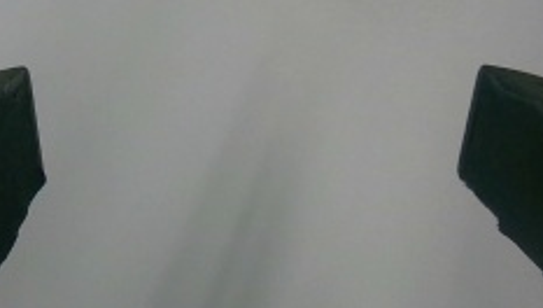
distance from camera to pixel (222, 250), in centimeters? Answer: 19.2 cm
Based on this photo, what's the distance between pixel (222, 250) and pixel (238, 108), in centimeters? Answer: 6.0 cm
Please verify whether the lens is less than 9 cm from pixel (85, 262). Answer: no
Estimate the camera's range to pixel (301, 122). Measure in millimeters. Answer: 218 mm
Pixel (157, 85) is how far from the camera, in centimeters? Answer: 21.1 cm
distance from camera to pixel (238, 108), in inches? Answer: 8.4 in
